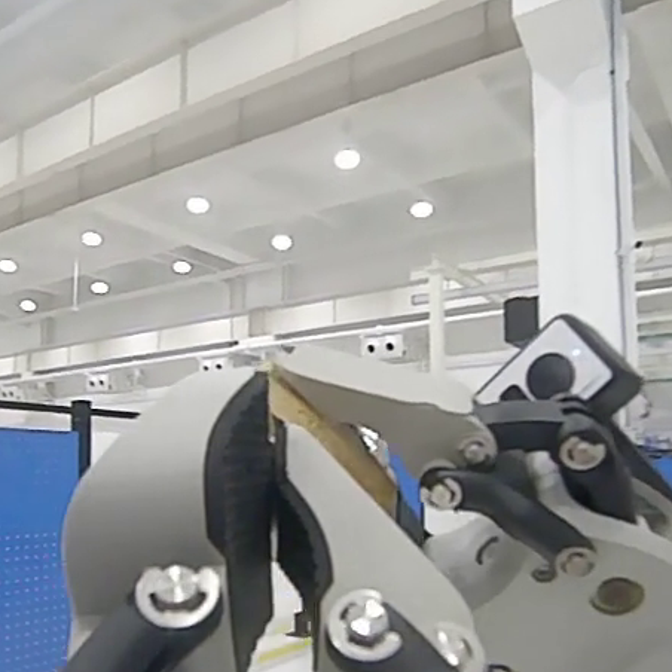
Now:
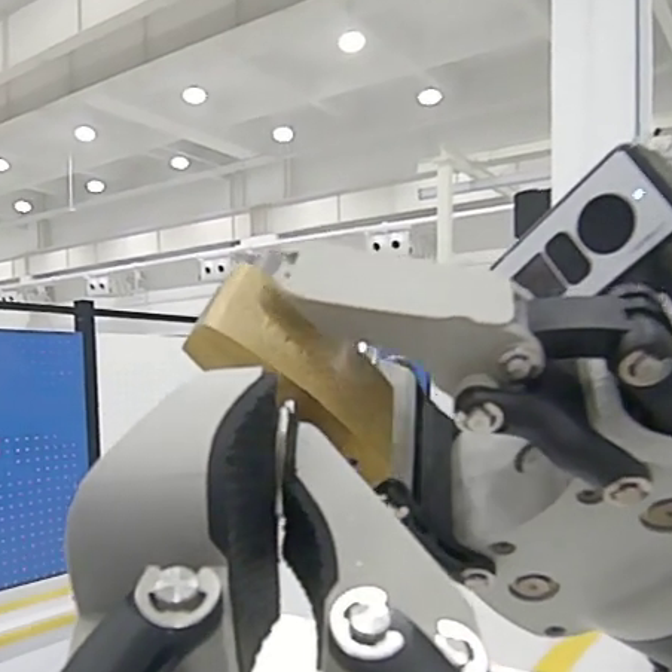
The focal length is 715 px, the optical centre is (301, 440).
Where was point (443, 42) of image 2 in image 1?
[434, 160]
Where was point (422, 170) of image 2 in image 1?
[415, 277]
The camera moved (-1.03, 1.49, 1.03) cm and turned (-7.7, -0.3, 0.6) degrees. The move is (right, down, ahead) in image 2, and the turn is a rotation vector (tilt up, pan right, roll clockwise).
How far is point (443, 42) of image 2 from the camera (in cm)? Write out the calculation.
Same point in image 1: (434, 160)
Lens distortion: too large to triangulate
Depth by eye ≈ 521.8 cm
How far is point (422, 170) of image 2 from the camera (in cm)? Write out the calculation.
Same point in image 1: (415, 277)
Lens distortion: small
Corrected for the turn = (415, 277) rotated by (7.7, 0.3, -0.6) degrees = (421, 171)
Shift in x = 421 − 422 = -1 px, too small to triangulate
Depth by eye ≈ 607.8 cm
